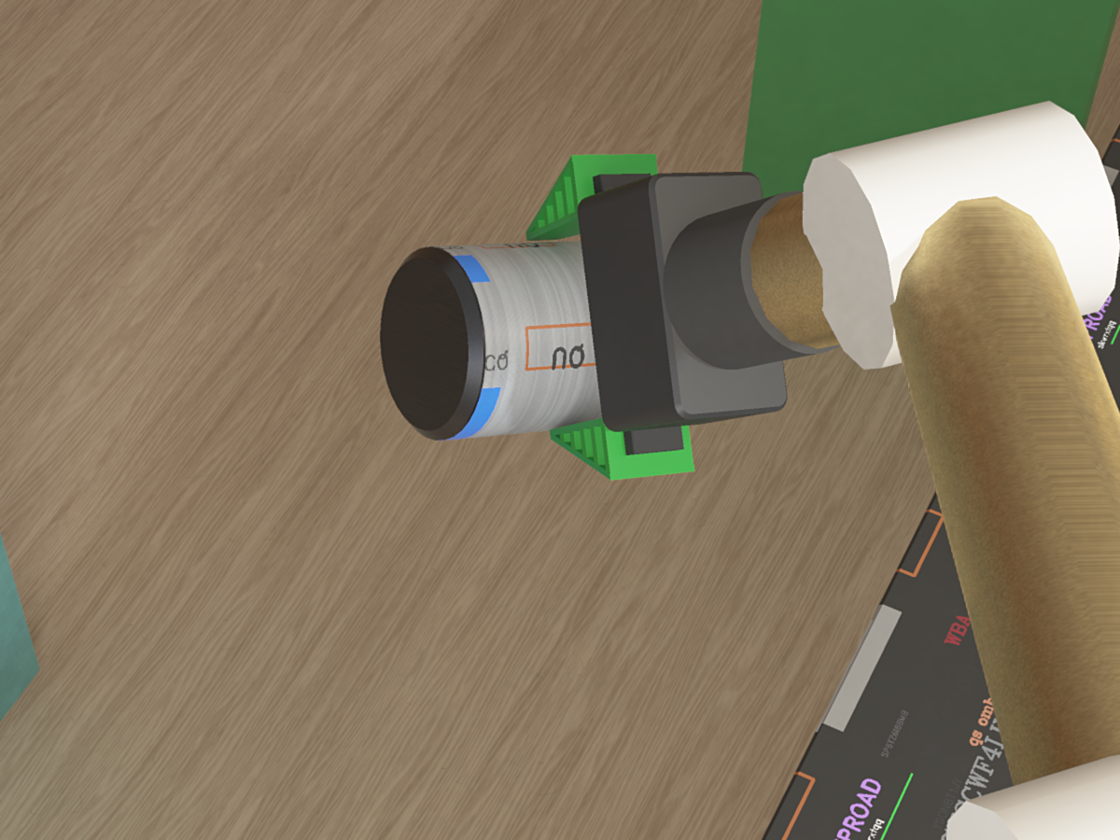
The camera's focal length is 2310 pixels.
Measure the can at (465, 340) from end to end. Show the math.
Actual size ≈ 8.6 cm
Opposite edges: (381, 348), (591, 329)
Apparent size = √((591 − 381)² + (348 − 329)²) = 211 px
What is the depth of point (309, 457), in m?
2.385
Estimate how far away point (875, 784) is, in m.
1.103
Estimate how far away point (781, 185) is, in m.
2.571
